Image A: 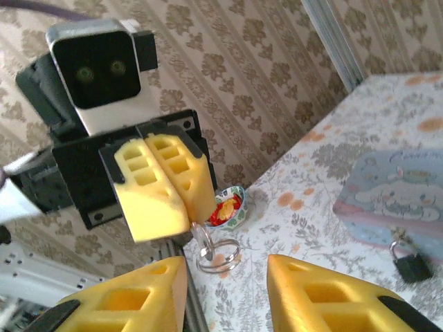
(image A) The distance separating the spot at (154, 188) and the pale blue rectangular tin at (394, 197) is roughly 34 cm.
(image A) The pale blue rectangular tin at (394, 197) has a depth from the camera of 35 cm.
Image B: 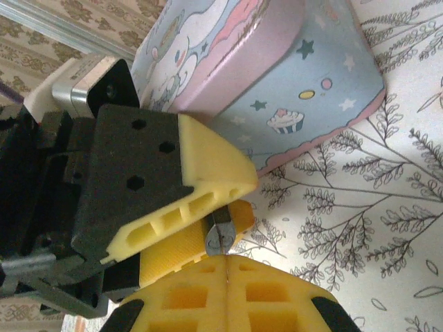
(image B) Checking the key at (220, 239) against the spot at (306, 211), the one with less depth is the key at (220, 239).
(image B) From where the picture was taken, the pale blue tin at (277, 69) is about 10 cm away.
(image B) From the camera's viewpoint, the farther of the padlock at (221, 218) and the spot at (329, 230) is the spot at (329, 230).
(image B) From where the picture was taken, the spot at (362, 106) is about 12 cm away.
